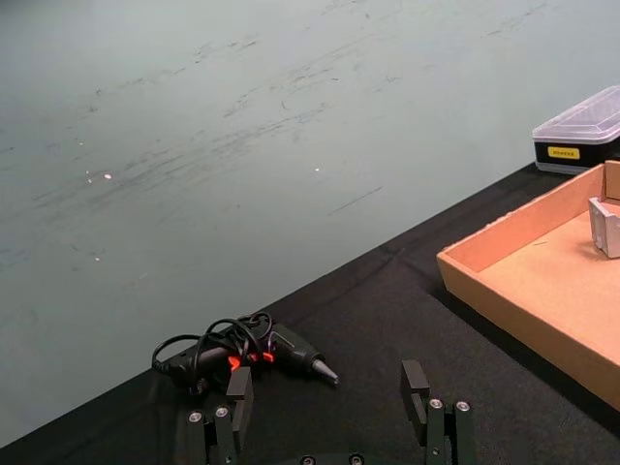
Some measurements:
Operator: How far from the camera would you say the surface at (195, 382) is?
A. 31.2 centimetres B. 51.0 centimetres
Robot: A.
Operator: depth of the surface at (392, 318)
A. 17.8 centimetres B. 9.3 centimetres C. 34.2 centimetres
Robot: C.
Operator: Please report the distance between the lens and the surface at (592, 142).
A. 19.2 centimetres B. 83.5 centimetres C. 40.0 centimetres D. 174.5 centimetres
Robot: C.
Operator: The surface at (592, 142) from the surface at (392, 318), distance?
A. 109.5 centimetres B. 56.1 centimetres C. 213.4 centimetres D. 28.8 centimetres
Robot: D.
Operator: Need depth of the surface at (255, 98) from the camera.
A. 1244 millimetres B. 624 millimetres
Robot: B.
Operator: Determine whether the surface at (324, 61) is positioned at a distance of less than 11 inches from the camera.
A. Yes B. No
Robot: B.
